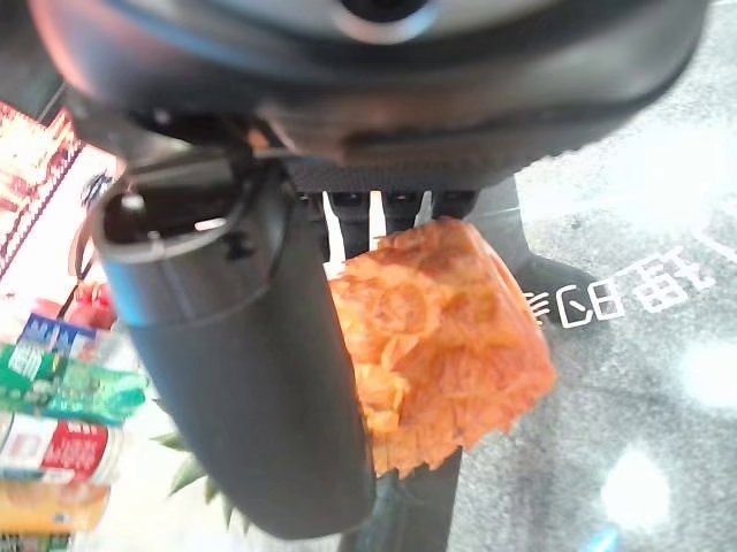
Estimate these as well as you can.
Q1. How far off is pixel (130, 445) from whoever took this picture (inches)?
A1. Roughly 15.9 inches from the viewpoint.

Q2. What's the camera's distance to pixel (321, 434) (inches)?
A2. 2.7 inches.

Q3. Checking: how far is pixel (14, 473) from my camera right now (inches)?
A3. Roughly 12.3 inches.

